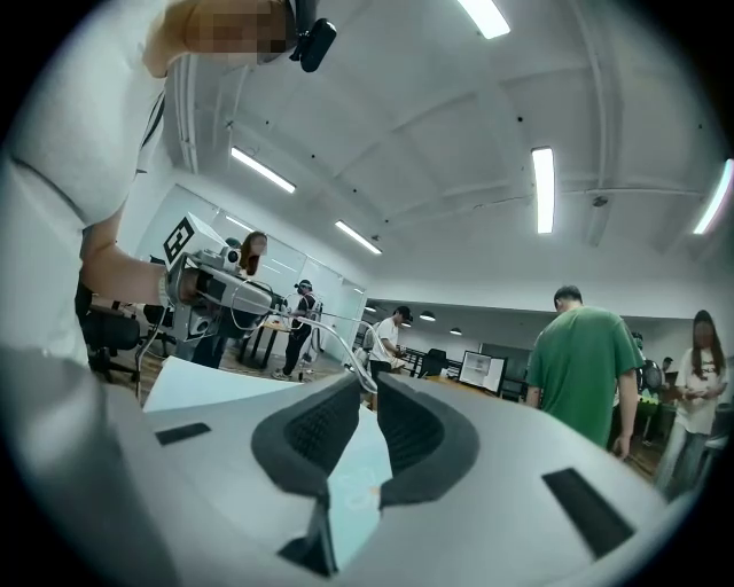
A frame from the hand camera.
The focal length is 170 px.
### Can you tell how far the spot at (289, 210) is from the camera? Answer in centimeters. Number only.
375.3

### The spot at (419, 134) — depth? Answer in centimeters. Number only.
180.5

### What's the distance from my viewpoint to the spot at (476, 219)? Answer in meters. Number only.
2.802

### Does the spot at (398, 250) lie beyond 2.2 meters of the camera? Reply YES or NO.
YES

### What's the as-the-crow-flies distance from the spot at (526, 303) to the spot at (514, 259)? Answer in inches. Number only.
35.3

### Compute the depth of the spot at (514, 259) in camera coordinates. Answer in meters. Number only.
2.726

